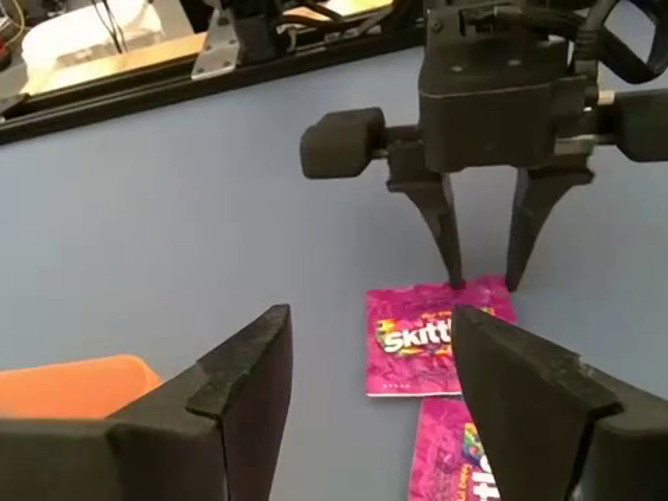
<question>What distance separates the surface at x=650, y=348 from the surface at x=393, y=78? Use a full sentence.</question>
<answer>Measured in 3D, the distance from the surface at x=650, y=348 to the surface at x=393, y=78 is 31.9 centimeters.</answer>
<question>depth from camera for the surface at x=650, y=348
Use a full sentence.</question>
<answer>Measured from the camera, the surface at x=650, y=348 is 22.1 centimeters away.</answer>
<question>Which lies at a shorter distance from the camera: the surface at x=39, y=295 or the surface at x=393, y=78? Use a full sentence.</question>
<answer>In the comparison between the surface at x=39, y=295 and the surface at x=393, y=78, the closer to the camera is the surface at x=39, y=295.</answer>
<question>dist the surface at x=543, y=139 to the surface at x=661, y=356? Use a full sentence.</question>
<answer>The 3D distance between the surface at x=543, y=139 and the surface at x=661, y=356 comes to 13.5 centimeters.</answer>
